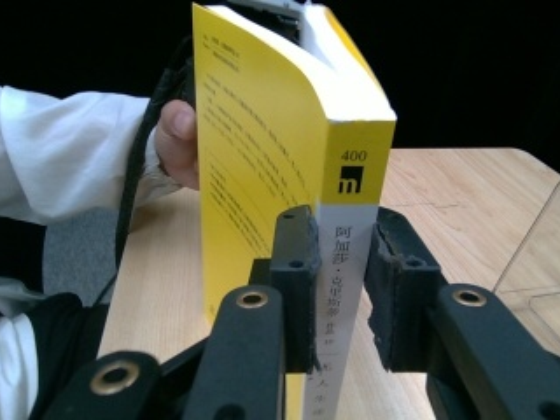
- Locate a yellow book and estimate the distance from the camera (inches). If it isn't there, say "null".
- (265, 167), 5.7 inches
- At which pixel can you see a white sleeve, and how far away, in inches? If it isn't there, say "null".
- (32, 147), 13.2 inches
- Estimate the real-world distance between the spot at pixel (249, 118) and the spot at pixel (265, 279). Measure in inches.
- 3.3 inches.
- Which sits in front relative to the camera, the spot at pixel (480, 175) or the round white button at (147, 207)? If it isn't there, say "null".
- null
